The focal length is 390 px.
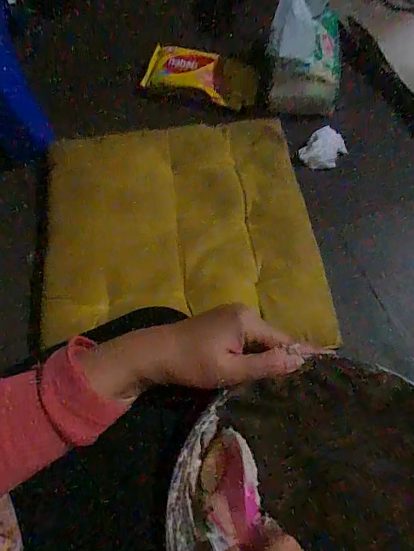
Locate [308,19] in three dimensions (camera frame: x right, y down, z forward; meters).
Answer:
(0.156, -0.392, 0.579)

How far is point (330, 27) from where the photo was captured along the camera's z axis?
616 millimetres

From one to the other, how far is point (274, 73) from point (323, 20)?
137 millimetres

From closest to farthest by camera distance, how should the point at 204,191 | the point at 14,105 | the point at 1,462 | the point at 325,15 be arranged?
the point at 1,462, the point at 14,105, the point at 204,191, the point at 325,15

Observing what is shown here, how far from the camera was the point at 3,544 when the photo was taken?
289mm

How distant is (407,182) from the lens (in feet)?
1.840

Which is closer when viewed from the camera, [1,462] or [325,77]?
[1,462]

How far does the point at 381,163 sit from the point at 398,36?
0.269 meters

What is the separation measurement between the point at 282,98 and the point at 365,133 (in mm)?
141

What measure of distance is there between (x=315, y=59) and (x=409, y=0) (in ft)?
0.715

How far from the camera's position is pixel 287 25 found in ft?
1.780

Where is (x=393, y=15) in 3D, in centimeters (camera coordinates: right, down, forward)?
(31.1, -43.5, 63.2)

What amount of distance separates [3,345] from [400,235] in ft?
1.841

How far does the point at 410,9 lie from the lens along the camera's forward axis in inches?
24.45

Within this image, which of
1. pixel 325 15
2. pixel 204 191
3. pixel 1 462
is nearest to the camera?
pixel 1 462

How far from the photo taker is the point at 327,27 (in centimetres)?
61.4

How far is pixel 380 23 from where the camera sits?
0.644m

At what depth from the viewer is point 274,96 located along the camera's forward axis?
1.949 feet

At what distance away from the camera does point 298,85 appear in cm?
58.5

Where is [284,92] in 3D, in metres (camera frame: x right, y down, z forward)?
(0.120, -0.284, 0.592)

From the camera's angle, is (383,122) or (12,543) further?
(383,122)

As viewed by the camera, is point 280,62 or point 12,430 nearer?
point 12,430

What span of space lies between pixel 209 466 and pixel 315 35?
0.620m
